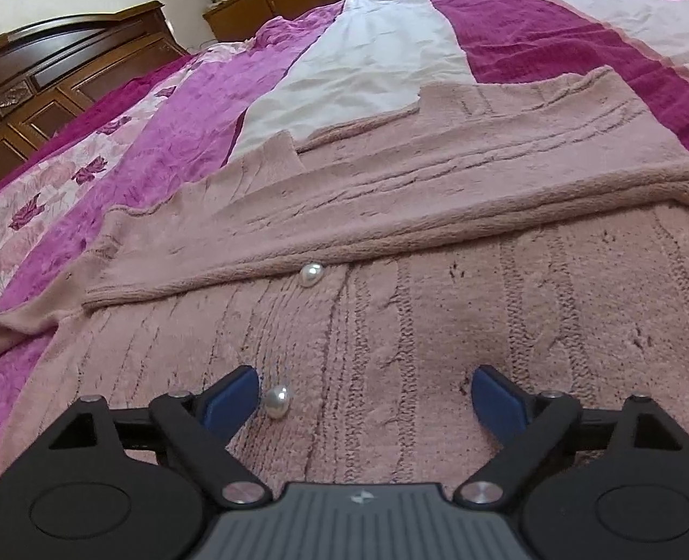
What distance is the surface at (357, 7) from the camera at, in cm? Number only. 104.6
What distance is the surface at (653, 118) from the camera at, in cm? Number only. 18.1
What distance is the surface at (611, 369) from the camera at, in cm? Number only. 11.1
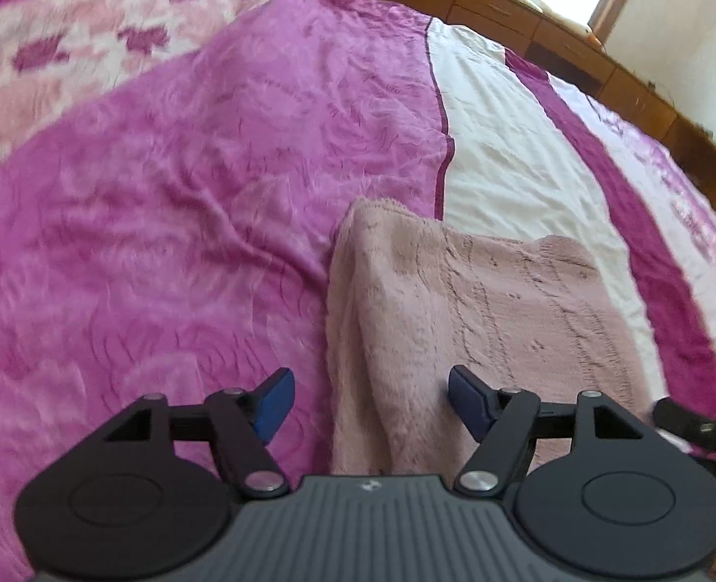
What distance is the surface at (218, 414) from the camera at, in cm? Number only. 8.5
What distance is the surface at (454, 285) from the camera at, in cm? Number only. 20.5
What distance is the surface at (492, 463) from the camera at, in cm? Number only. 6.4
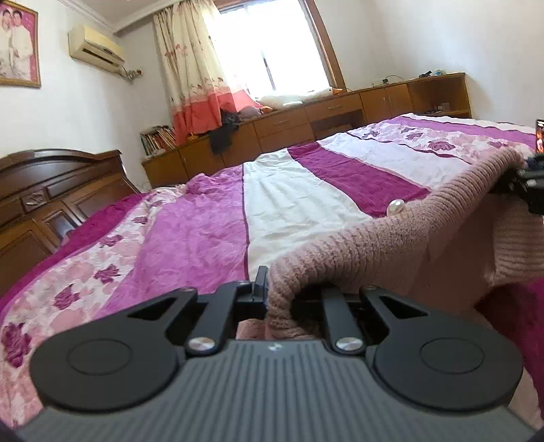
What distance is the surface at (299, 92) from the camera at, in cm? Number only. 257.6
What distance is the surface at (174, 164) from the camera at, in cm? Number only. 234.9
What distance is the surface at (194, 148) from the camera at, in cm? Number only. 232.8
